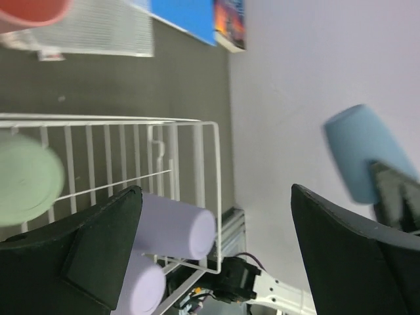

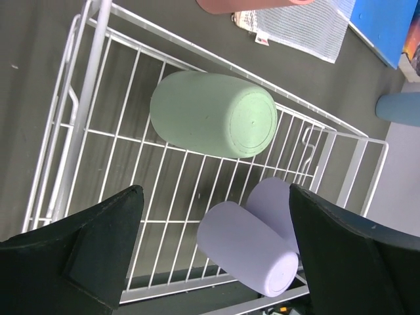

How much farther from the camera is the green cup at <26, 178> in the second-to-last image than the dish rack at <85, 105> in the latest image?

3.0 centimetres.

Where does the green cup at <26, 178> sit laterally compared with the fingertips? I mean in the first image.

Left: 12.0 centimetres.

